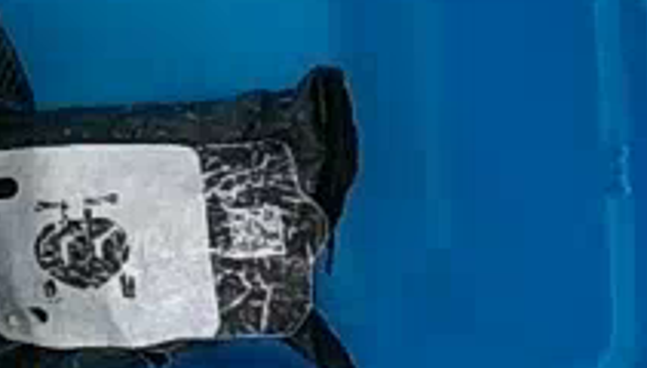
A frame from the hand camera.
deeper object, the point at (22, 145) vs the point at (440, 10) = the point at (440, 10)
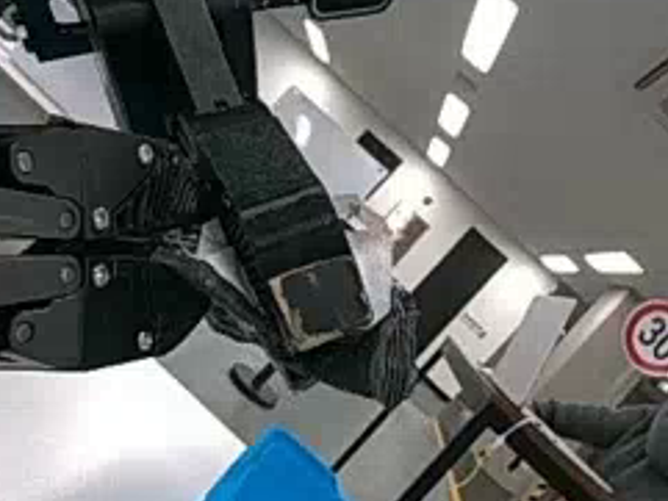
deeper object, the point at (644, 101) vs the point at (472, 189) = the point at (472, 189)
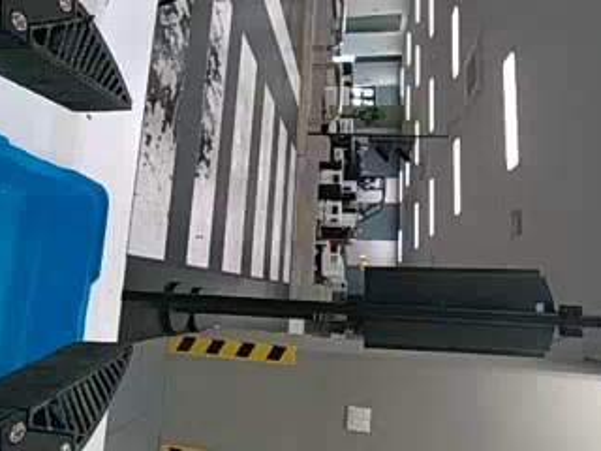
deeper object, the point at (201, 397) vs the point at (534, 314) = the point at (201, 397)
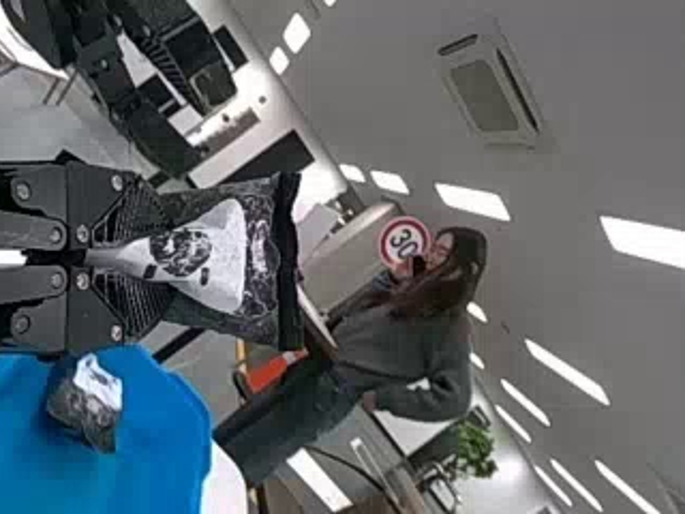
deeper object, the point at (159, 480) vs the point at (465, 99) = the point at (465, 99)
